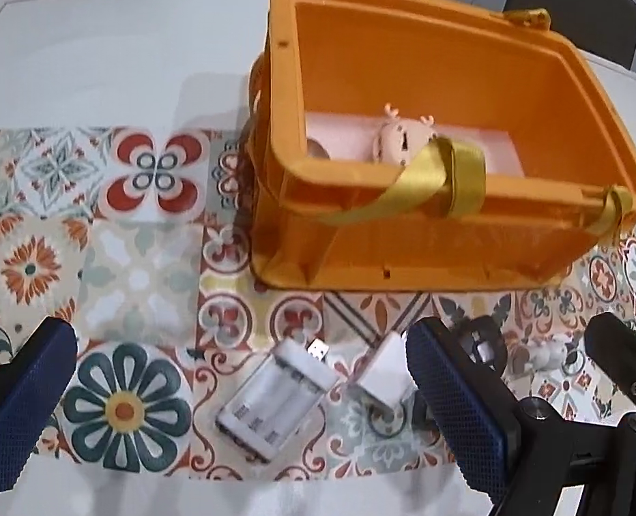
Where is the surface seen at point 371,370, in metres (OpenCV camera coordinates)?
(0.038, 0.077, 0.278)

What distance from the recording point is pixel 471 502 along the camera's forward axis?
0.272 m

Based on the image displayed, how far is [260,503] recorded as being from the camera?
0.811ft

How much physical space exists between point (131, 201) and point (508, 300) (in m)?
0.337

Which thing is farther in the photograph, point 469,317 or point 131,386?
point 469,317

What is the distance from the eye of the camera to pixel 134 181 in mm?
324

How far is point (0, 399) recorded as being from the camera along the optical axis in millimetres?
65

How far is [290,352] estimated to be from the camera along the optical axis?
0.278m

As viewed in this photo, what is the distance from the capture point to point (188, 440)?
0.254 m

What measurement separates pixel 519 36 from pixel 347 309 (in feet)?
0.919

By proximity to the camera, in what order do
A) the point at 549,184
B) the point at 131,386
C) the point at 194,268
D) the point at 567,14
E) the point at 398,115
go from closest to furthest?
the point at 549,184 → the point at 131,386 → the point at 194,268 → the point at 398,115 → the point at 567,14

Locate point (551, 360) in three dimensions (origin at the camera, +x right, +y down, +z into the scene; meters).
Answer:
(0.200, 0.091, 0.311)

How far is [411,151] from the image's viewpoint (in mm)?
328

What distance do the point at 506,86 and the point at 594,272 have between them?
0.219 m

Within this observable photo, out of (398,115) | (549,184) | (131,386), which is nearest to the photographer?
(549,184)

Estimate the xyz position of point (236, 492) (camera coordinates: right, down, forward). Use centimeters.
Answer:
(-4.7, 15.9, 24.7)

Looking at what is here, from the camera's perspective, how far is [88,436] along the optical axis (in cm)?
23.7

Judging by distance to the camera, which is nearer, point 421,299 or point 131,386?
point 131,386

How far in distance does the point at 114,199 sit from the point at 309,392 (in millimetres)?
217

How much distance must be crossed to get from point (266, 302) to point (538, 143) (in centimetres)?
30.4

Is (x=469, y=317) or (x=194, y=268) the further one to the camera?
(x=469, y=317)

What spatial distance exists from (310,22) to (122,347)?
0.920 ft

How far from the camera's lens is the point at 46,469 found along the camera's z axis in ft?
0.719
